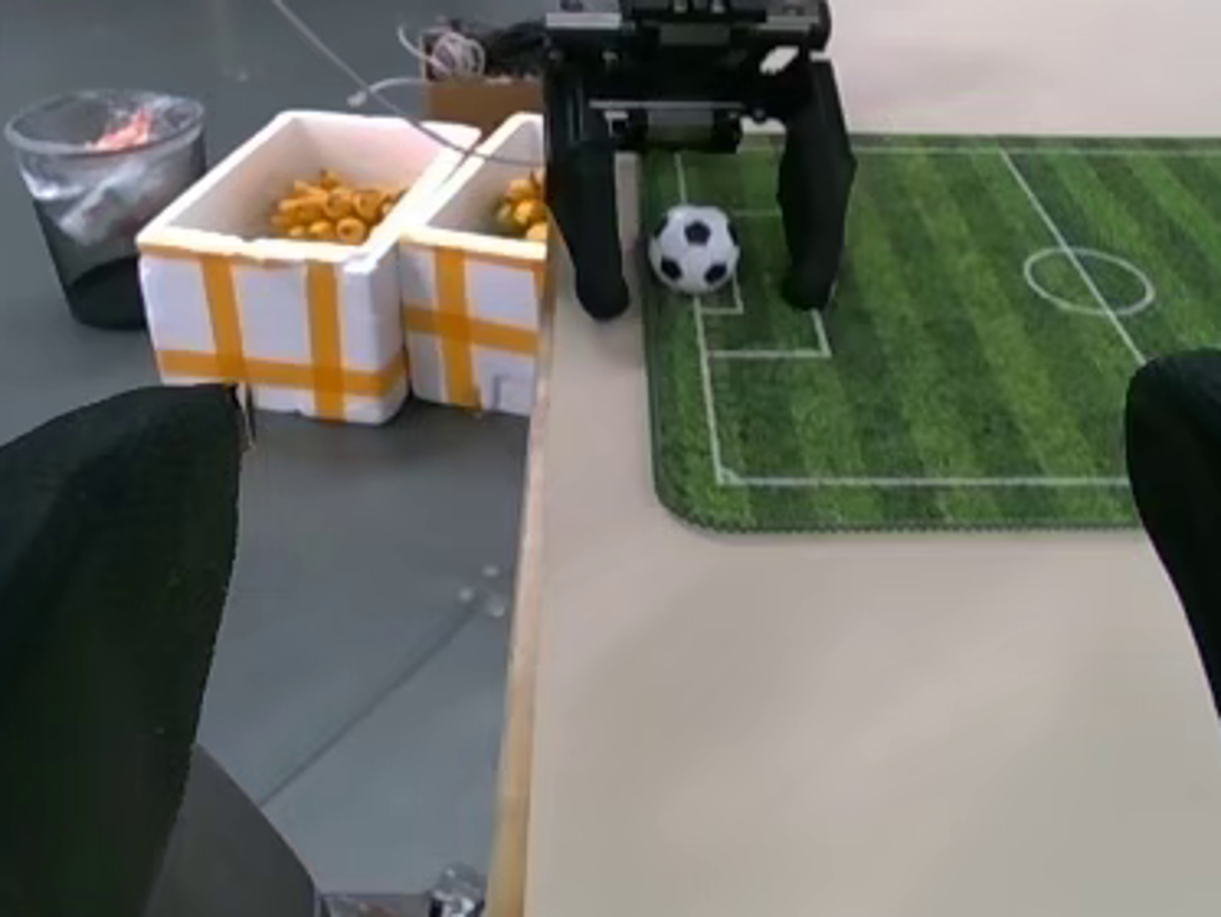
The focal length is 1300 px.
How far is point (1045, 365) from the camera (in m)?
0.304
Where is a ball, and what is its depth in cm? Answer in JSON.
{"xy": [695, 253], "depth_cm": 32.7}
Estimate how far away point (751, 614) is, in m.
0.232
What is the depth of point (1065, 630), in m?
0.229
